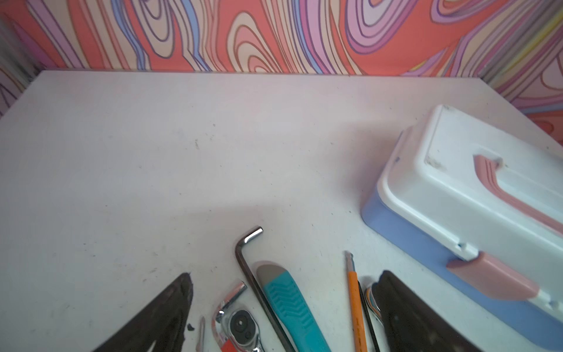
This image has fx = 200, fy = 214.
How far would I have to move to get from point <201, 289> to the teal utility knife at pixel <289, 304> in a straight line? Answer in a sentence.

They're about 10 cm apart.

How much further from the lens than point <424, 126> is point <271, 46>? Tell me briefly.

Roughly 24 cm farther from the camera.

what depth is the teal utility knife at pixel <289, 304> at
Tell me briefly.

Maybe 21 cm.

